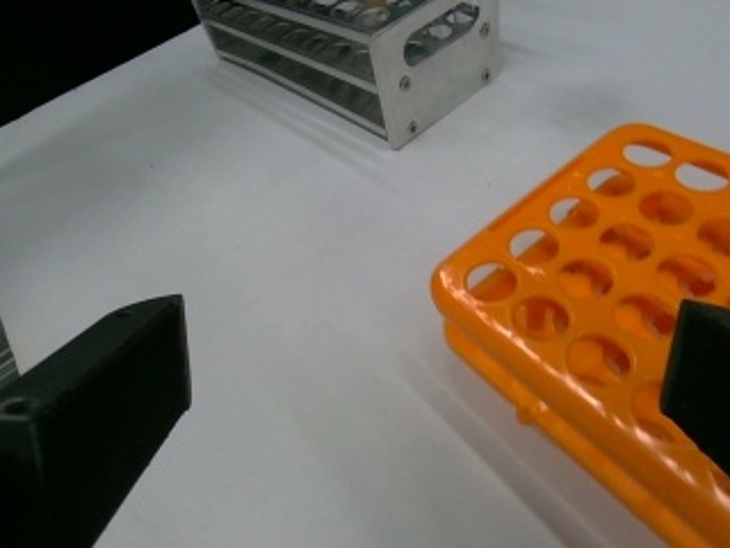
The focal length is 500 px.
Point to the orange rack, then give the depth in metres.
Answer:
[667,275], 0.165 metres

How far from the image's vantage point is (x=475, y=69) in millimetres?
324

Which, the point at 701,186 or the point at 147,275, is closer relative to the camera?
the point at 701,186

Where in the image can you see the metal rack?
(359, 58)

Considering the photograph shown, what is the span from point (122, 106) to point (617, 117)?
0.401m

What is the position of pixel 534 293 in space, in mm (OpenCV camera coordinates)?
(59, 7, 170)

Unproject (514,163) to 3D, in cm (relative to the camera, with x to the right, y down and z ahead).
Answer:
(8.6, -6.4, 28.3)

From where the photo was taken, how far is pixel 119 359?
0.073 metres

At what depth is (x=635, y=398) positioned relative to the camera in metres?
0.140

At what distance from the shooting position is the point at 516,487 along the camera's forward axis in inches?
6.98

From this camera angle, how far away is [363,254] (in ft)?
0.872

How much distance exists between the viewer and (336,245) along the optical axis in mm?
275

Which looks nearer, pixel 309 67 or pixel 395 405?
pixel 395 405

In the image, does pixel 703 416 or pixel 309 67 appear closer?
pixel 703 416

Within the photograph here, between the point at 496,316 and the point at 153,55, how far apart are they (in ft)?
1.575

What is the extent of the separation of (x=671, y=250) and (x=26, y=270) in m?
0.363

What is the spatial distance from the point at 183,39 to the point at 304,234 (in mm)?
345

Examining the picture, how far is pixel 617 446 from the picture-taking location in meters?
0.136

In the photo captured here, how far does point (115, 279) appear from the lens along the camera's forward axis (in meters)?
0.300
